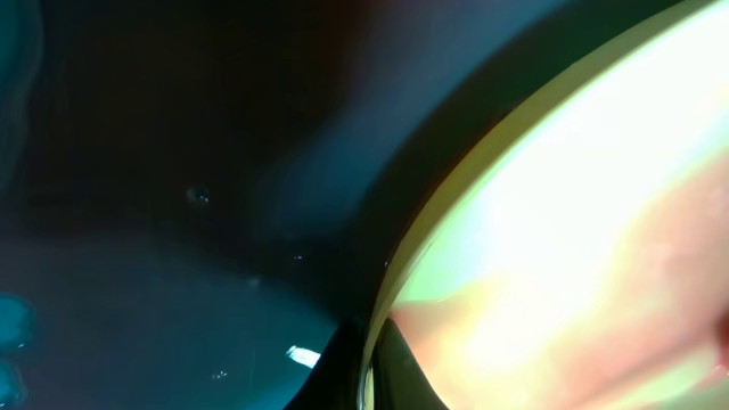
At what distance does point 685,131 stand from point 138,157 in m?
0.12

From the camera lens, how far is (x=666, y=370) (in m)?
0.14

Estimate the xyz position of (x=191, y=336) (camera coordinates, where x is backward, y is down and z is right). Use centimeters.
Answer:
(-9.6, 3.4, -4.6)

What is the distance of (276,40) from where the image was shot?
64 mm

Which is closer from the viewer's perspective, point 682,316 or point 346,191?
point 346,191

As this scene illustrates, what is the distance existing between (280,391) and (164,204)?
7.0 cm

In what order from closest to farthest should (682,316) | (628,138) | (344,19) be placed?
(344,19) < (628,138) < (682,316)

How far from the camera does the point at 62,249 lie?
0.255 feet

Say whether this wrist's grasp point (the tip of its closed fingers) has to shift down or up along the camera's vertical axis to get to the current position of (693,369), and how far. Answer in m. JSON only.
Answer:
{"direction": "down", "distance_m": 0.030}

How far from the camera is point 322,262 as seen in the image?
0.303 feet

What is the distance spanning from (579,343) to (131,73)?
149 millimetres

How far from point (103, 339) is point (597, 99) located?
0.435 ft

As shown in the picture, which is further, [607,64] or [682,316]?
[682,316]

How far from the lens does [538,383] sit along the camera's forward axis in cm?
13.5

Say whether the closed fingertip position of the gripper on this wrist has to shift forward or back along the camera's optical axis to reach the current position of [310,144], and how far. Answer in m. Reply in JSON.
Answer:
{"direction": "back", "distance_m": 0.019}

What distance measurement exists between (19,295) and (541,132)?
0.12 meters

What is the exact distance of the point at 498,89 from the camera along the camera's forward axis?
3.10 inches

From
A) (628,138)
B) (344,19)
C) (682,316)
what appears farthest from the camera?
(682,316)

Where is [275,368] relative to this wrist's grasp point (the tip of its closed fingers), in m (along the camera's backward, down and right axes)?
(-0.012, 0.014, -0.026)

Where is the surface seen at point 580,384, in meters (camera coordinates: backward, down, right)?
(-0.140, 0.068, 0.082)

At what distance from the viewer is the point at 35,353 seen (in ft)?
0.30

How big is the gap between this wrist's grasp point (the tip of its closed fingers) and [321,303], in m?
0.01

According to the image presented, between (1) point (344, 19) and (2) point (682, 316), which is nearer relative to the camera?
(1) point (344, 19)

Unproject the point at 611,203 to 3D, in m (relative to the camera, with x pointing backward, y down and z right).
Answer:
(-0.098, -0.001, 0.065)

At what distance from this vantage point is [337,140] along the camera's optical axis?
77mm

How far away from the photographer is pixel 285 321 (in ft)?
0.33

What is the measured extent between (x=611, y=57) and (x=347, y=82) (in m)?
0.06
